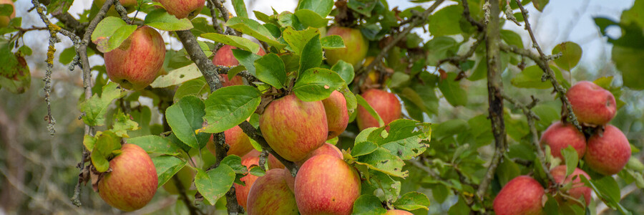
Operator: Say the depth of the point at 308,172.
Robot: Depth: 69 cm.
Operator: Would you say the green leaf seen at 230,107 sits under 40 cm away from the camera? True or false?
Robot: False.
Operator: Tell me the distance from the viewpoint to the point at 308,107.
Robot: I'd say 70 cm.
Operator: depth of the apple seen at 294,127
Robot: It's about 69 cm away.
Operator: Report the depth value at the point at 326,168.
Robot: The depth is 69 cm.
